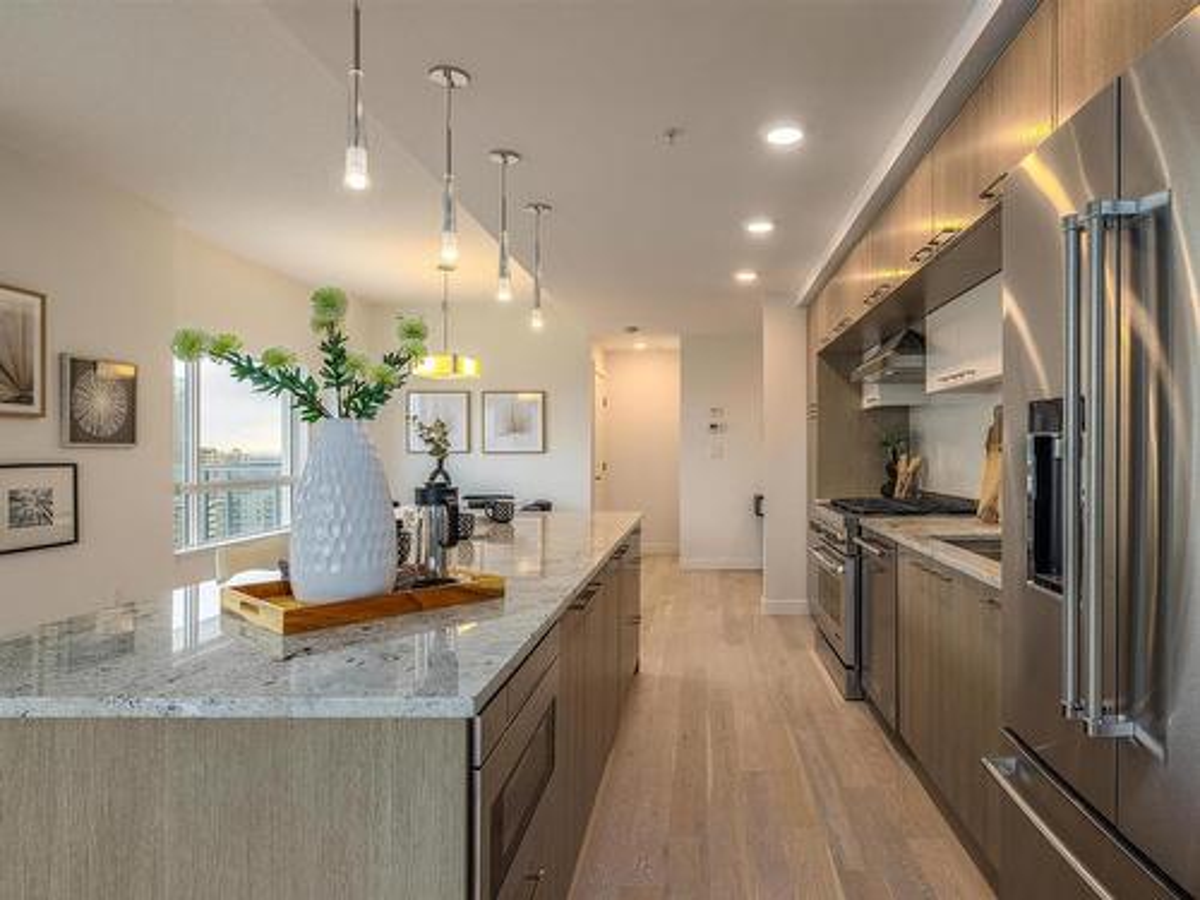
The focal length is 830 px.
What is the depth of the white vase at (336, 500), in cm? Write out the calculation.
Endpoints: (342, 418), (342, 600)
Actual span ~ 35.4 cm
Span in pixels = 600 - 418 = 182 px
Distance = focal length * actual span / span in pixels = 830 * 35.4 / 182 = 161.4 cm
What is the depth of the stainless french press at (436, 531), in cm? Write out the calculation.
Endpoints: (438, 480), (435, 580)
Actual span ~ 25.2 cm
Span in pixels = sqrt((438 - 435)**2 + (580 - 480)**2) = 100 px
Distance = focal length * actual span / span in pixels = 830 * 25.2 / 100 = 209.2 cm
